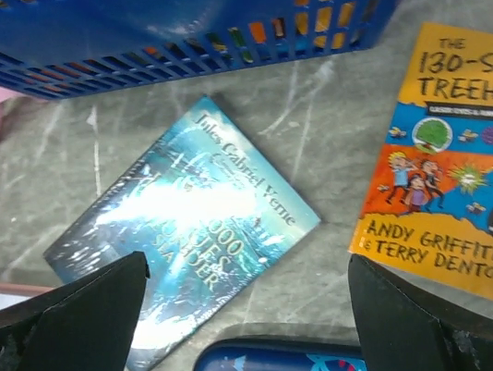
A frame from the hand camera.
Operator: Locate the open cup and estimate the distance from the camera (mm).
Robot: not found
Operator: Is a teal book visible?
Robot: yes
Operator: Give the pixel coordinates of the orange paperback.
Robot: (464, 154)
